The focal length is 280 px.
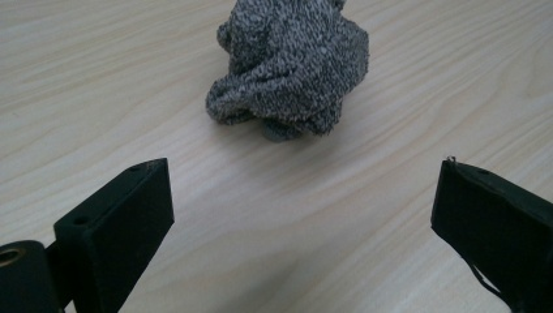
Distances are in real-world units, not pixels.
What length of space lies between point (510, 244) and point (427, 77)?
0.548 ft

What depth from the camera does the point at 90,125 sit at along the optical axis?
0.173m

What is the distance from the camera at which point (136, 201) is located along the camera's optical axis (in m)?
0.074

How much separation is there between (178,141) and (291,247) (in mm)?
91

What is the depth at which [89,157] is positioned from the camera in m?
0.164

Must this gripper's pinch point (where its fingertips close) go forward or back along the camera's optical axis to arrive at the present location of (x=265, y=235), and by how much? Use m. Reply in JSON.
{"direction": "forward", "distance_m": 0.035}

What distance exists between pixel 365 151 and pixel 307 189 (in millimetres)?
45

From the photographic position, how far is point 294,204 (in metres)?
0.157

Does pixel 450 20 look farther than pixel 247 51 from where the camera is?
Yes

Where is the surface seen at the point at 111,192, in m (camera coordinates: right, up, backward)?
(-0.042, -0.009, -0.071)

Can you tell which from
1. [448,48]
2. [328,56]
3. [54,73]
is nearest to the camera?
[328,56]

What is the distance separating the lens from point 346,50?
13.0 centimetres

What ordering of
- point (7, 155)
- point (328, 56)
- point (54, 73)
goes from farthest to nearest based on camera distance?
point (54, 73) > point (7, 155) > point (328, 56)

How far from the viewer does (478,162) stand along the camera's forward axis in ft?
0.572

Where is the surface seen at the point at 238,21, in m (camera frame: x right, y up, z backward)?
(-0.018, 0.062, -0.129)

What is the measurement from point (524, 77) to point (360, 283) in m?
0.202

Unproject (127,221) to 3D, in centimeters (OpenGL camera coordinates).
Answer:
(-3.7, -1.6, -7.0)

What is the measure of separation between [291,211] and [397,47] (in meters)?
0.156

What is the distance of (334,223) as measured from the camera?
153 mm

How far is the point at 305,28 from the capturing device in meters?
0.127

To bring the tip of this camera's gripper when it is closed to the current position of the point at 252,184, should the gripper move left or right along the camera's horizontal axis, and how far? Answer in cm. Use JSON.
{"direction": "left", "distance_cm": 2.3}

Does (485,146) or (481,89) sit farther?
(481,89)

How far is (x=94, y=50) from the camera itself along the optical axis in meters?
0.203

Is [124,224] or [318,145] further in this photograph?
[318,145]

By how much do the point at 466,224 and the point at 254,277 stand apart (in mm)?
96

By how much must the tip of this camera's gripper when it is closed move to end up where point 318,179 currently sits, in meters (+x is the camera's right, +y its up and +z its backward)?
(0.015, -0.006, -0.051)

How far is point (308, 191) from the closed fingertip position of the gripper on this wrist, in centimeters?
4.9
